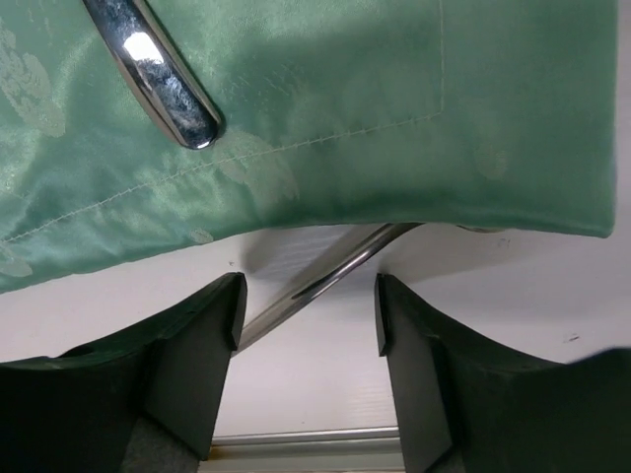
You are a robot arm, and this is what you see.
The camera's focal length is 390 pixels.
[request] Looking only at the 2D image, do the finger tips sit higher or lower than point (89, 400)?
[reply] Higher
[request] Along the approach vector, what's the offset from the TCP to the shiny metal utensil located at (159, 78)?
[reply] 1.5 centimetres
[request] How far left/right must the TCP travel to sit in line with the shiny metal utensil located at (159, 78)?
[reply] Left by 3.8 centimetres
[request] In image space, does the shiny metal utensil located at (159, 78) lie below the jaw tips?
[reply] No
